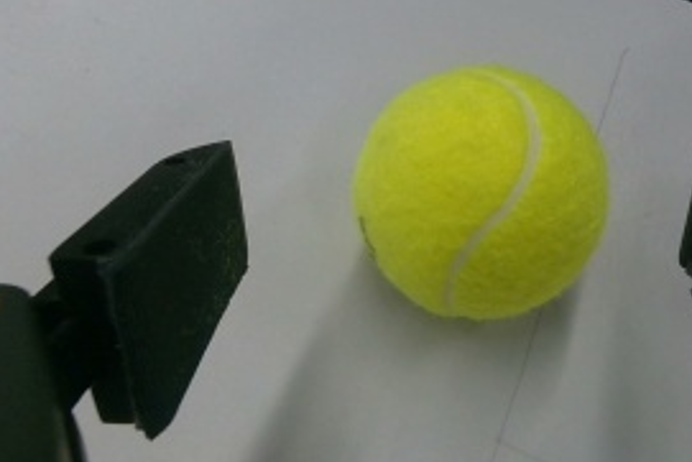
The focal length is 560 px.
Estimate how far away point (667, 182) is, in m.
0.21
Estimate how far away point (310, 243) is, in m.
0.17
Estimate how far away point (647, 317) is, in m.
0.18
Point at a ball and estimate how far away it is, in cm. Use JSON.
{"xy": [481, 208], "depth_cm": 11.7}
